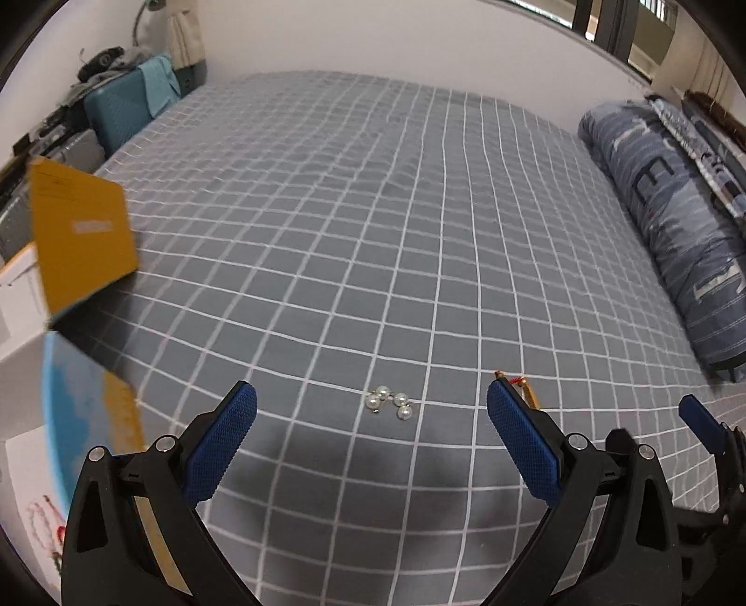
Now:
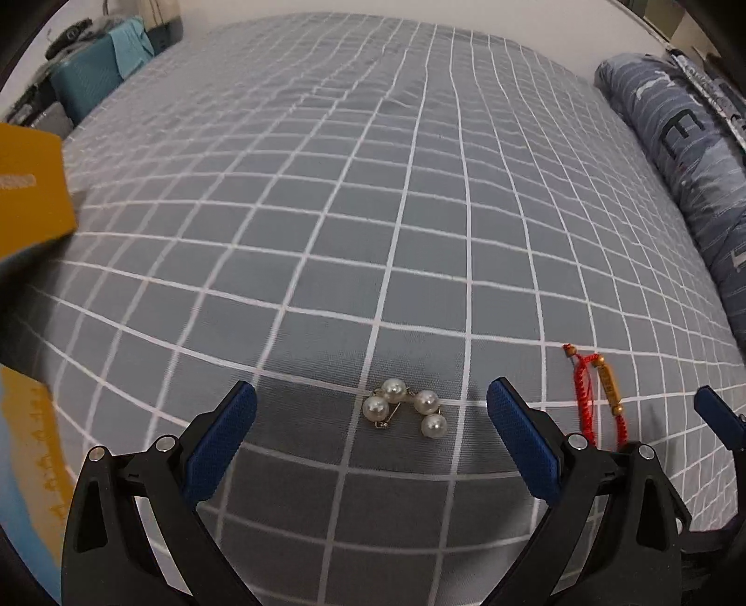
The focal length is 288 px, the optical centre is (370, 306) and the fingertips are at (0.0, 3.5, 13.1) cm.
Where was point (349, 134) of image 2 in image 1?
[358, 218]
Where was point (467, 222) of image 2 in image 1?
[436, 291]
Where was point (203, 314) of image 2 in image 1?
[266, 347]
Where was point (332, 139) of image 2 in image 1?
[346, 221]
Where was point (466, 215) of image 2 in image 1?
[436, 286]
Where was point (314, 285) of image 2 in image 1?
[335, 331]
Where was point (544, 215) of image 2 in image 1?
[499, 279]
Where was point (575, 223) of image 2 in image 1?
[524, 283]
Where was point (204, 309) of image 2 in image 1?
[267, 343]
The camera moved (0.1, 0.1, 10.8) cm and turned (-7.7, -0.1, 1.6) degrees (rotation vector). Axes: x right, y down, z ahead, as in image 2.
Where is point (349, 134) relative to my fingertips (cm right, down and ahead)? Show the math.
Same point in image 1: (358, 218)
Lens distortion: too large to triangulate
Depth ≈ 24.0 cm
Right of the camera ≈ -2.1 cm
Down from the camera ≈ -16.4 cm
Offset = (right, down, depth) − fingertips = (-2.1, -16.4, 24.0) − (0.0, 3.5, 13.1) = (-2.1, -19.9, 10.9) cm
Between the fingers? no
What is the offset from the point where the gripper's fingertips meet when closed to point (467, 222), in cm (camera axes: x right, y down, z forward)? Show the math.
Same point in image 1: (436, 291)
Lens distortion: too large to triangulate
Depth ≈ 19.1 cm
Right of the camera ≈ 6.9 cm
Down from the camera ≈ -6.0 cm
Offset = (right, down, depth) − fingertips = (6.9, -6.0, 19.1) − (0.0, 3.5, 13.1) = (6.9, -9.5, 6.0) cm
Between the fingers? no
